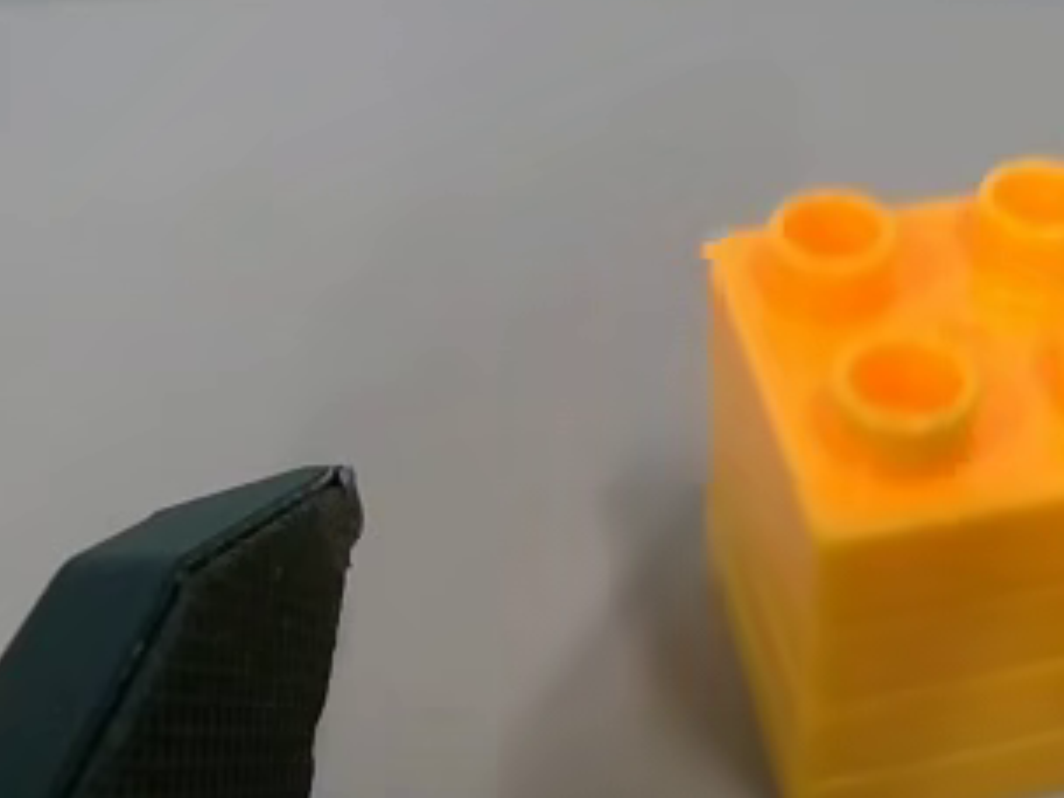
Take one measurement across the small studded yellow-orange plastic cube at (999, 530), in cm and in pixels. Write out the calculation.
Actual size: about 4.9 cm
Edge pixels: (922, 206), (1061, 788)
Size in pixels = sqrt((1061 - 922)^2 + (788 - 206)^2) = 598 px
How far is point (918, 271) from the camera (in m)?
0.107
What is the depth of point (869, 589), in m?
0.092
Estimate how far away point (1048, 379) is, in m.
0.098
